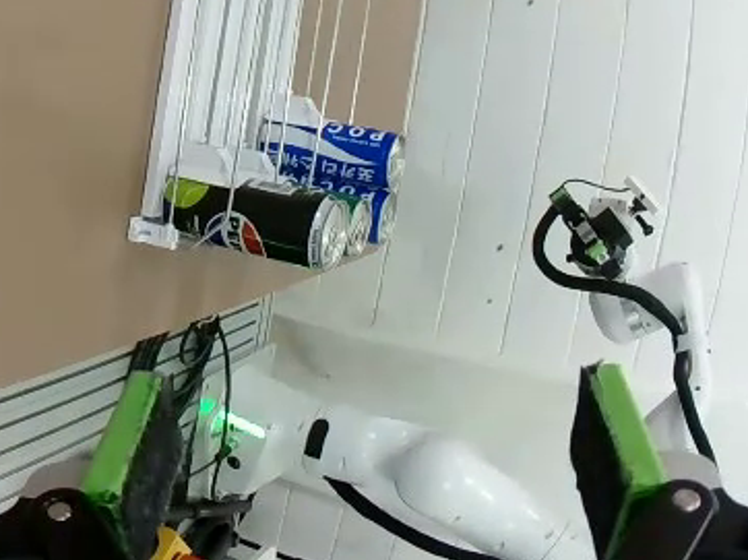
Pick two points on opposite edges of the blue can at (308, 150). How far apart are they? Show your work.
True size ≈ 13.8 cm
Opposite edges: (258, 143), (401, 165)
Size in the image = √((401 − 258)² + (165 − 143)²) = 145 px
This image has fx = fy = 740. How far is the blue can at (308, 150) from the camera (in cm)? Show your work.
Distance = focal length × true size ÷ size in the image = 740 × 13.8 ÷ 145 = 70.4 cm
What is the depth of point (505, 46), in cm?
198.2
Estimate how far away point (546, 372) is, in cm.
193.5
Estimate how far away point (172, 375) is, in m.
0.952
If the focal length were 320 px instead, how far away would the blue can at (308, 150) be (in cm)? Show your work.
Distance = focal length × true size ÷ size in the image = 320 × 13.8 ÷ 145 = 30.5 cm
